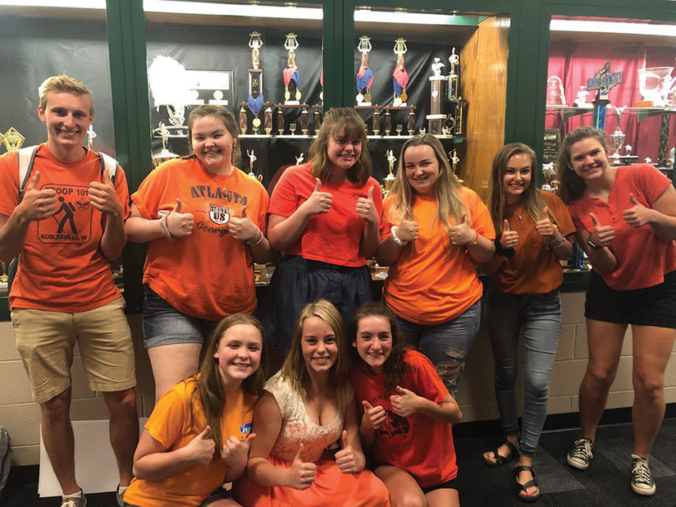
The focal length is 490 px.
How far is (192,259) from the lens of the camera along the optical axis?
1844mm

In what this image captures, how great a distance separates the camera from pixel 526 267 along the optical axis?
220 centimetres

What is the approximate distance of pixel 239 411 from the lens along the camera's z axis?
1.65 meters

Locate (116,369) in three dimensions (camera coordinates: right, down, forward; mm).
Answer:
(-859, 451, 1896)

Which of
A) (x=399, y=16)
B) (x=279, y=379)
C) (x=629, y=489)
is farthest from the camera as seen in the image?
(x=399, y=16)

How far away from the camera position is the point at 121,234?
1824mm

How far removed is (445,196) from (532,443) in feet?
3.88

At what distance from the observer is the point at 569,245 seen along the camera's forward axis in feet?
7.18

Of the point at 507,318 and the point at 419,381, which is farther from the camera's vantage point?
the point at 507,318

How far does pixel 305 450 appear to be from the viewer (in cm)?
171

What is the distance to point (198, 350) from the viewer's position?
6.12 ft

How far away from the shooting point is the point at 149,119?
2121 mm

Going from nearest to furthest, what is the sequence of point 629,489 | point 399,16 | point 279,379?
1. point 279,379
2. point 629,489
3. point 399,16

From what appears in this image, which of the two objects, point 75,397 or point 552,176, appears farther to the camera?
point 552,176

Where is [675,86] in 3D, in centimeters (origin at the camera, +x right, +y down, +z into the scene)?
(208, -103, 302)

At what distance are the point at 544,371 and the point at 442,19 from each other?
6.10 ft

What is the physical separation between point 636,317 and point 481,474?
3.28 ft

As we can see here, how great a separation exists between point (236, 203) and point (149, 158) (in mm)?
552

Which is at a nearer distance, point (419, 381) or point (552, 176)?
point (419, 381)

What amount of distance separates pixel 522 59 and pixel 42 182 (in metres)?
2.24

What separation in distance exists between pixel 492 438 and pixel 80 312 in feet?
6.95

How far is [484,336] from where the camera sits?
2611 mm

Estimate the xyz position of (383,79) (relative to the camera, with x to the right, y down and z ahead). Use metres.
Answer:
(0.29, -1.11, 3.11)
